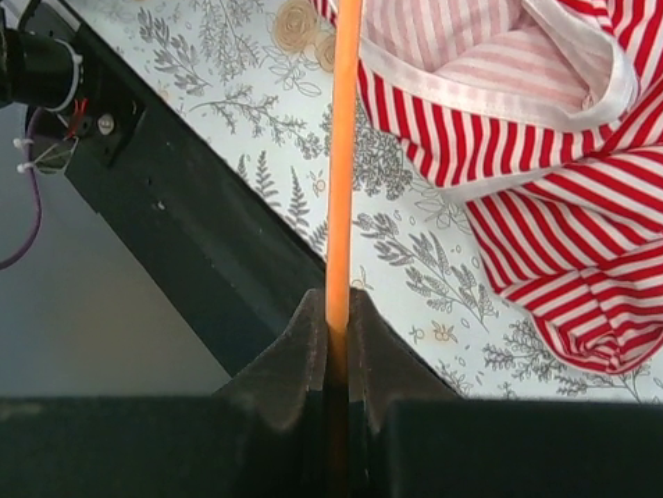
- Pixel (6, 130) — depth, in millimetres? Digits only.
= 582
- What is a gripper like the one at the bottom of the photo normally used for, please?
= Grasping and holding objects.
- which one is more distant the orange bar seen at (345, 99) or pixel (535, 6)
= pixel (535, 6)
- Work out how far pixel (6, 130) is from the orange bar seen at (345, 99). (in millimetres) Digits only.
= 589
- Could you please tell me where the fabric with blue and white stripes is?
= The striped fabric is red and white, at the upper right.
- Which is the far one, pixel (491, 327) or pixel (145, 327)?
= pixel (145, 327)
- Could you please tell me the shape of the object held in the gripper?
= It is long, thin and straight, like a rod or bar.
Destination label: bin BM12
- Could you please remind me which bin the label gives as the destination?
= Bin BM12.
